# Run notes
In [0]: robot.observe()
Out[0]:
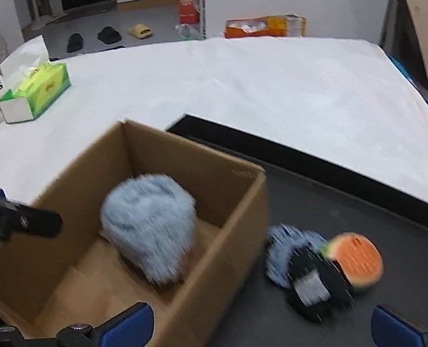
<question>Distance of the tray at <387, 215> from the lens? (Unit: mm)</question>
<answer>The tray at <387, 215> appears at a camera distance of 337 millimeters.</answer>
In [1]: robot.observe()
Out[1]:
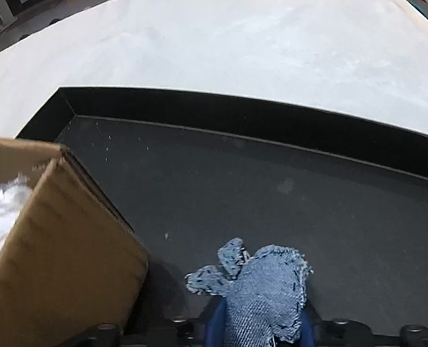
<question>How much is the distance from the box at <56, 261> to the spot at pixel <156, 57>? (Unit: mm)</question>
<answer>Going straight from the box at <56, 261> to the spot at pixel <156, 57> covers 300 millimeters.</answer>
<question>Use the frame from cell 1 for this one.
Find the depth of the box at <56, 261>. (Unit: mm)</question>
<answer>Judging by eye, the box at <56, 261> is 111 millimeters from the camera.</answer>
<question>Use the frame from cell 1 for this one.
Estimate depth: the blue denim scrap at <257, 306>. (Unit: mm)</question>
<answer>Looking through the camera, the blue denim scrap at <257, 306> is about 119 millimeters away.</answer>
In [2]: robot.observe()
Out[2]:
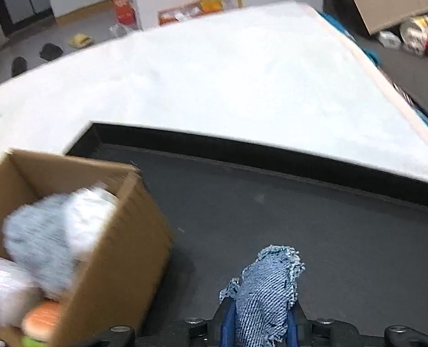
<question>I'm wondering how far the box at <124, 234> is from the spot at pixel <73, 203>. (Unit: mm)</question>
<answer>The actual distance between the spot at pixel <73, 203> and the box at <124, 234> is close to 49 millimeters.</answer>
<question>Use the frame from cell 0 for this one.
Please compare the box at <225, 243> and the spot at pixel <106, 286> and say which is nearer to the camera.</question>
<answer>Comparing the box at <225, 243> with the spot at pixel <106, 286>, the nearer to the camera is the box at <225, 243>.</answer>
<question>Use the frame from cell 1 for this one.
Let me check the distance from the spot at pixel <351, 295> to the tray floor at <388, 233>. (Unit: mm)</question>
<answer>The Euclidean distance from the spot at pixel <351, 295> to the tray floor at <388, 233> measures 43 millimeters.</answer>
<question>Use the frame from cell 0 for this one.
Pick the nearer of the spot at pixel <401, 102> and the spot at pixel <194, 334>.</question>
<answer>Between the spot at pixel <401, 102> and the spot at pixel <194, 334>, the one more in the foreground is the spot at pixel <194, 334>.</answer>
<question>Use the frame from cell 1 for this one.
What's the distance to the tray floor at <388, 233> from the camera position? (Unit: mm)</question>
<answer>Seen from the camera, the tray floor at <388, 233> lies at a depth of 169 millimeters.</answer>
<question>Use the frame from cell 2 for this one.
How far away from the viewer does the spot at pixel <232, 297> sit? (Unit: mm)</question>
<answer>From the lens, the spot at pixel <232, 297> is about 127 millimeters away.</answer>
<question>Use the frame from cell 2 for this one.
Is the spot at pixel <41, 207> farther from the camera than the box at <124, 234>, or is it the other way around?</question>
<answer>Given the spot at pixel <41, 207> and the box at <124, 234>, the farther one from the lens is the spot at pixel <41, 207>.</answer>
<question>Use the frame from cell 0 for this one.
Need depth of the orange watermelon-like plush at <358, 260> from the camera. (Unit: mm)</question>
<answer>The estimated depth of the orange watermelon-like plush at <358, 260> from the camera is 267 millimeters.</answer>
